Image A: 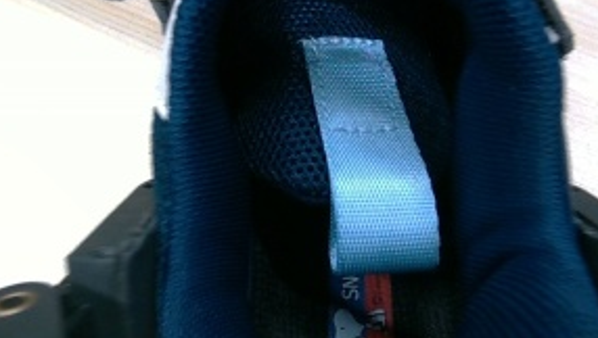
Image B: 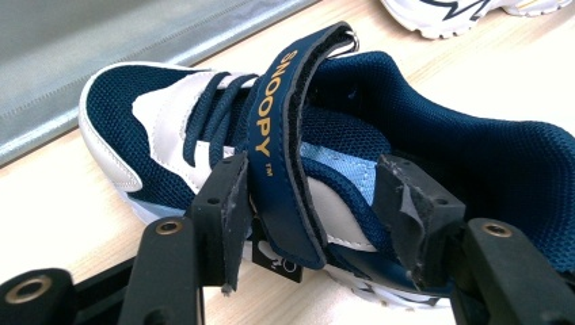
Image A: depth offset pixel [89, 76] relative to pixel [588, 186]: 38 mm.
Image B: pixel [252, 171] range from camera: 96 mm.
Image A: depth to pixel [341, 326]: 81 mm.
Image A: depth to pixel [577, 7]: 165 mm.
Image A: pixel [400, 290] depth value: 81 mm.
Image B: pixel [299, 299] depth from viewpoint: 157 mm.
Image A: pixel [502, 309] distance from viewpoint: 61 mm.
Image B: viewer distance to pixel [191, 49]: 202 mm.
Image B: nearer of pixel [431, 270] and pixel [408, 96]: Pixel [431, 270].
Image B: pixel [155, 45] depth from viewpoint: 204 mm.
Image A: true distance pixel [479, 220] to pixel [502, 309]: 16 mm.
